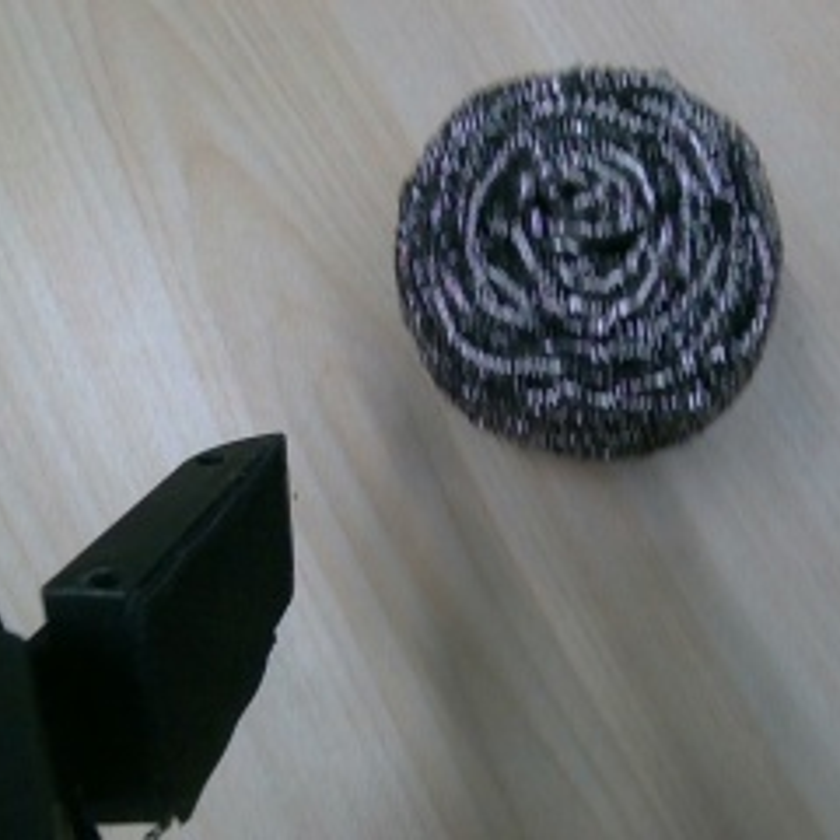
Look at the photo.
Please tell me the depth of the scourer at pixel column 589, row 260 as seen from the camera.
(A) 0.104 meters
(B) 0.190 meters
(A)

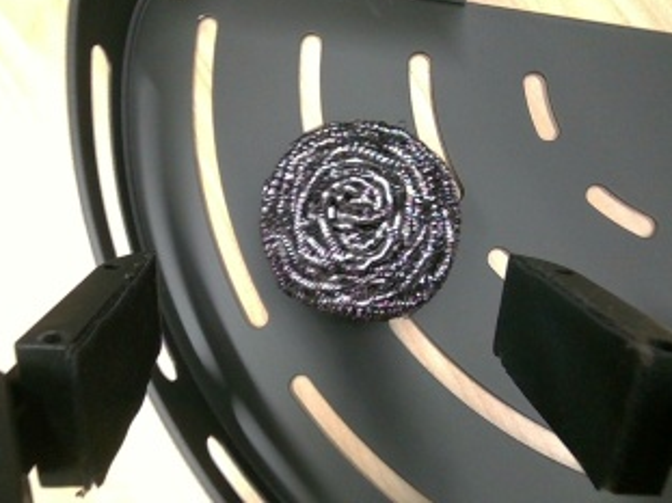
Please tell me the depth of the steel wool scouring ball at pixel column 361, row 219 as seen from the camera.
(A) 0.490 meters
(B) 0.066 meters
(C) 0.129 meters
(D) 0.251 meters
(C)

